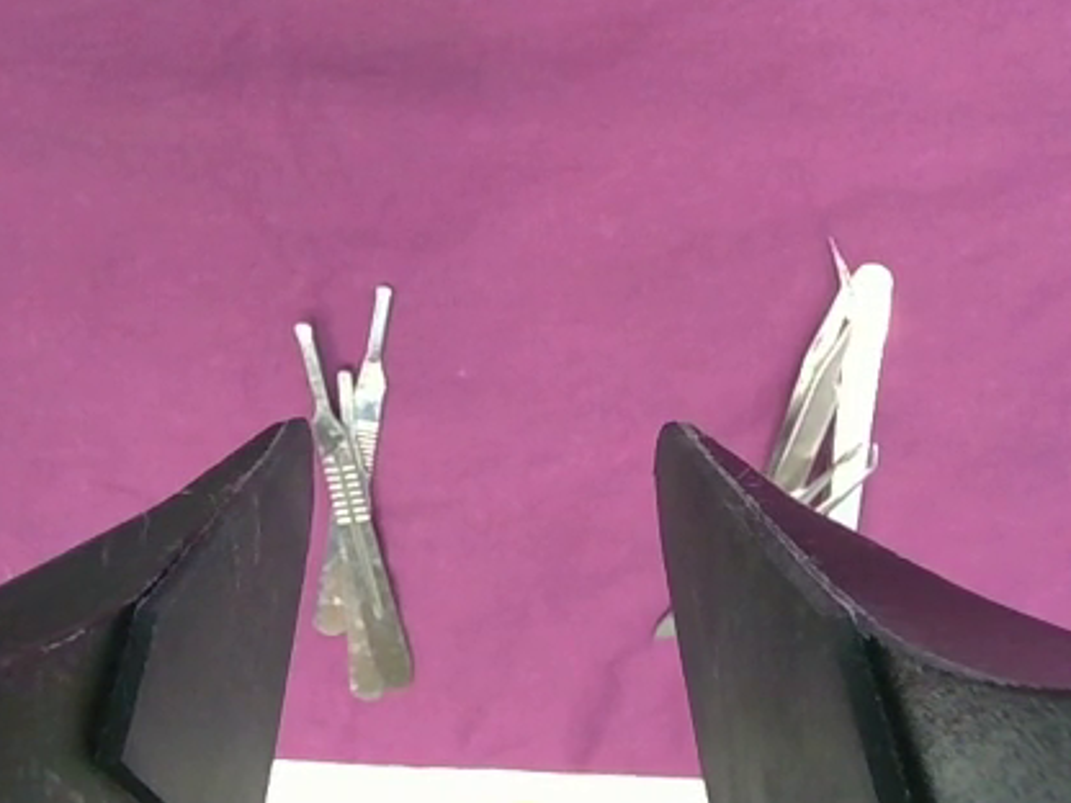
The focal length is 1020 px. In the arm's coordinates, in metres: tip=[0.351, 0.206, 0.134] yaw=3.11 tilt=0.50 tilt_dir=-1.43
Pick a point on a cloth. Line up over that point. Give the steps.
Cloth: at (101, 29)
Spot straight below the gripper: (530, 217)
Error right in the picture ≈ -0.105 m
Error up in the picture ≈ 0.046 m
Picture right, in the arm's axes = (cos(yaw), sin(yaw)) = (cos(3.11), sin(3.11)) = (-1.000, 0.032)
Picture up, in the arm's axes = (-sin(yaw), cos(yaw)) = (-0.032, -1.000)
Move = error right · picture right + error up · picture up = -0.105 · (-1.000, 0.032) + 0.046 · (-0.032, -1.000) = (0.104, -0.049) m
Target = tip + move = (0.351, 0.206) + (0.104, -0.049) = (0.455, 0.157) m
Length of the move = √(0.104² + (-0.049)²) = 0.115 m
Lined up to begin with (within 0.02 m)? 0.115 ≥ 0.02, so no
